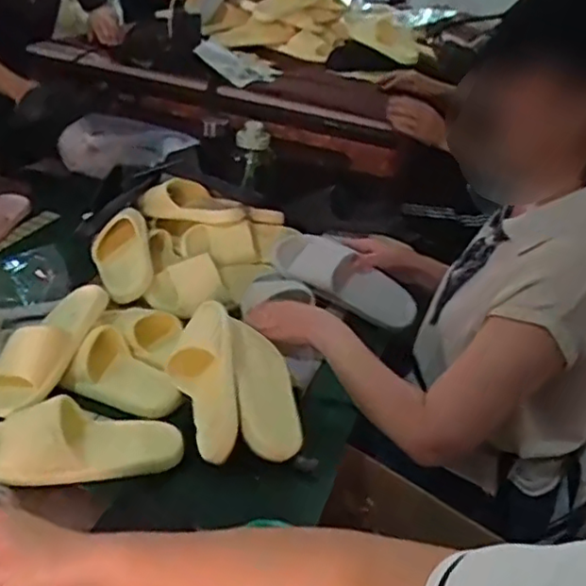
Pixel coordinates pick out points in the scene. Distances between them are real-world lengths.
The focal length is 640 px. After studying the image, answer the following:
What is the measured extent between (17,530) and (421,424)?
55.7cm

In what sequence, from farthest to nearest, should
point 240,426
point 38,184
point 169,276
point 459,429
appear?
1. point 38,184
2. point 169,276
3. point 459,429
4. point 240,426

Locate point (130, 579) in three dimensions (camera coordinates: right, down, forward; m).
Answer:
(-0.125, 0.220, 0.489)

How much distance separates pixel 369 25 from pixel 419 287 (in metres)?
1.32

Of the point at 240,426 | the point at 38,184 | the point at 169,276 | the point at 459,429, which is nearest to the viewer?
the point at 240,426

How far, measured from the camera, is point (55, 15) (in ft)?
6.67

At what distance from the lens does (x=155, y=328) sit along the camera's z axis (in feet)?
3.25

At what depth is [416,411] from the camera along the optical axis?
0.89 metres

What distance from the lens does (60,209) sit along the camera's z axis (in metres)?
1.65

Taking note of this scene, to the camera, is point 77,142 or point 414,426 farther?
point 77,142

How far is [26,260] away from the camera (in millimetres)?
1063

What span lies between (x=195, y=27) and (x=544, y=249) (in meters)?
1.20

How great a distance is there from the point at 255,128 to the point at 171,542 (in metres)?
1.10

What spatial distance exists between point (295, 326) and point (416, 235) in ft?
2.58

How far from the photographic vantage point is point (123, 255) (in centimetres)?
113.5

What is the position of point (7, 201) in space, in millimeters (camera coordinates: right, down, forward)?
(-629, -201, 1403)

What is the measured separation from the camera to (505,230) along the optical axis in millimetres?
907

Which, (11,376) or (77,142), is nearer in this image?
(11,376)

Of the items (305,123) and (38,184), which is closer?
(305,123)

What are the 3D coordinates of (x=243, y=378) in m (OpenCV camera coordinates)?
(-0.064, 0.111, 0.827)

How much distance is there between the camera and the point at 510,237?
89.1cm

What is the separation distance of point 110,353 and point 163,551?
527 mm

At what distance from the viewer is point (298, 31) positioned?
1.89m
